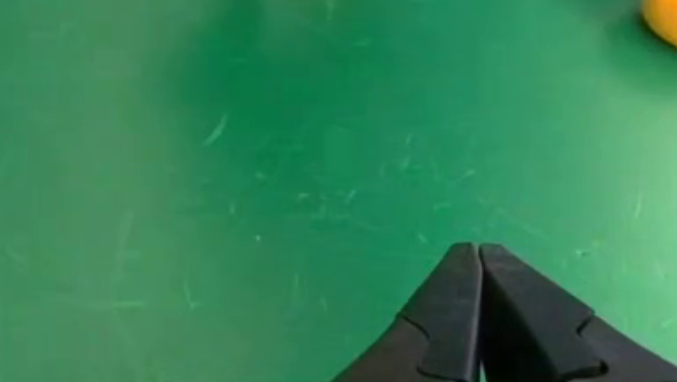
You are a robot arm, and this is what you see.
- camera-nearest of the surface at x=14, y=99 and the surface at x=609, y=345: the surface at x=609, y=345
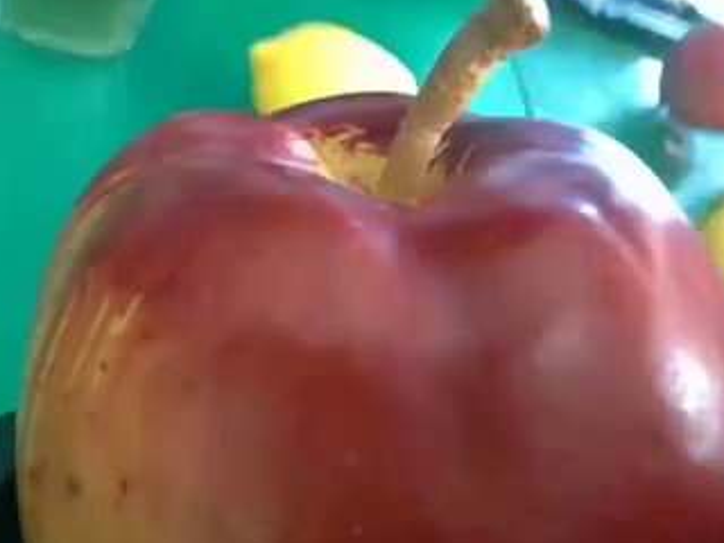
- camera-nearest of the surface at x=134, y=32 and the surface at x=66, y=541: the surface at x=66, y=541
